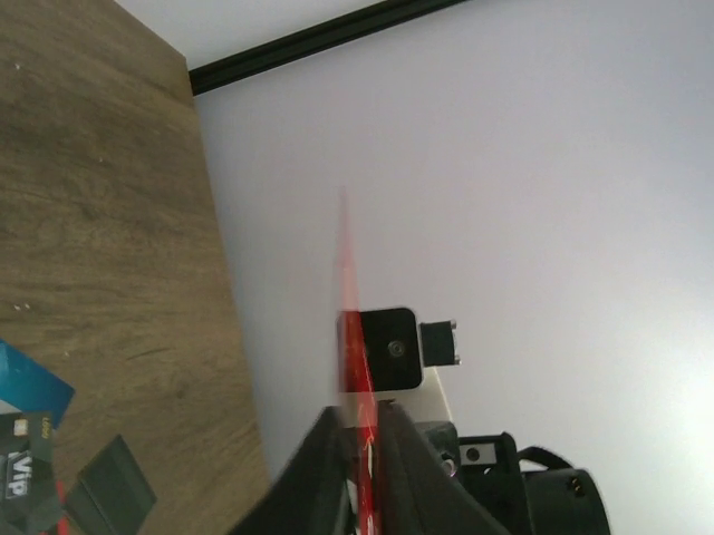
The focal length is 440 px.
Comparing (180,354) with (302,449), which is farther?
(180,354)

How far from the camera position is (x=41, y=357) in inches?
14.10

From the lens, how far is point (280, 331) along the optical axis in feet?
2.35

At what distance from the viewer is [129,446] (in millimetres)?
423

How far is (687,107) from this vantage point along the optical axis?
2.045 feet

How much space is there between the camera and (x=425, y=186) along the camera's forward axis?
2.249 ft

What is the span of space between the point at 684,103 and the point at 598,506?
0.63 metres

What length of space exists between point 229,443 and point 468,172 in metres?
0.52

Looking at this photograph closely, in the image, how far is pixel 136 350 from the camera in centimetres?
46.1

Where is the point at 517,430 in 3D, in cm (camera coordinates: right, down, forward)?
(22.9, 23.5, 63.9)

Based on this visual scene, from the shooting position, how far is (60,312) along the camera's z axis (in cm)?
38.4

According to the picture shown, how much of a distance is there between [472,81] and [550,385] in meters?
0.48

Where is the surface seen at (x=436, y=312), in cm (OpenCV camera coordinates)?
(11.5, 6.3, 67.2)

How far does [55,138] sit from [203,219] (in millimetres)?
244

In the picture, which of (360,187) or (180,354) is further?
(360,187)

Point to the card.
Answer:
[348,323]

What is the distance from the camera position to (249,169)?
0.75 meters
